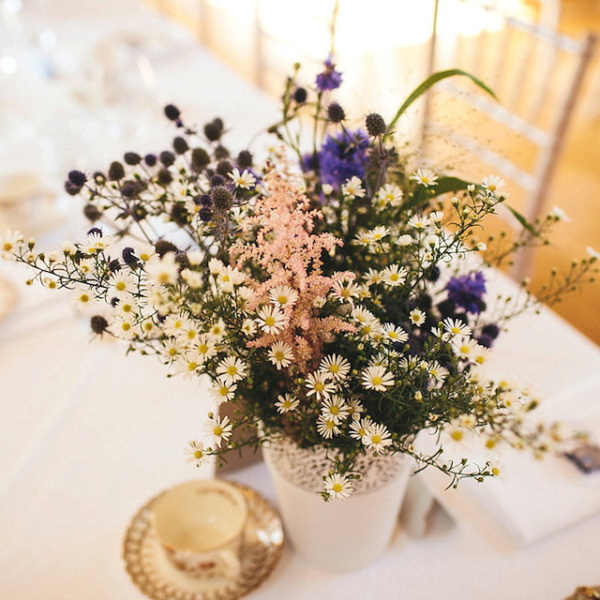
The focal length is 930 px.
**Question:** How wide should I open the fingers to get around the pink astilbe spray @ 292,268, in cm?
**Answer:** 7.5 cm

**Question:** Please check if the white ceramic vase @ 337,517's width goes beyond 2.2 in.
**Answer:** yes

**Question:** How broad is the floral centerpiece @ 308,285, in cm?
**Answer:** 43.4 cm

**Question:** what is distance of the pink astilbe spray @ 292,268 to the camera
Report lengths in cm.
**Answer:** 65.4 cm

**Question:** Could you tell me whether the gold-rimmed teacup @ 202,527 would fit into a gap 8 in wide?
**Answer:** yes

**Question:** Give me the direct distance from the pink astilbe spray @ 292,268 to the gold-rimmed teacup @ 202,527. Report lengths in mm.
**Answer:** 315 mm

